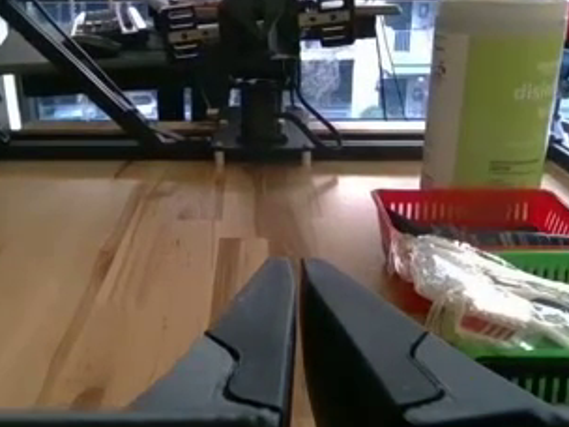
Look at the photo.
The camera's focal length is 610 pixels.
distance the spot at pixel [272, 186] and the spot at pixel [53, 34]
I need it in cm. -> ~34.8 centimeters
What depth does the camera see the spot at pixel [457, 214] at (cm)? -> ~52.4 centimeters
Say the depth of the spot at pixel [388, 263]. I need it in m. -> ~0.499 meters
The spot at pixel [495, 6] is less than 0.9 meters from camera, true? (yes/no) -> yes
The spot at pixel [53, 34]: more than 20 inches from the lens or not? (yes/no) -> yes
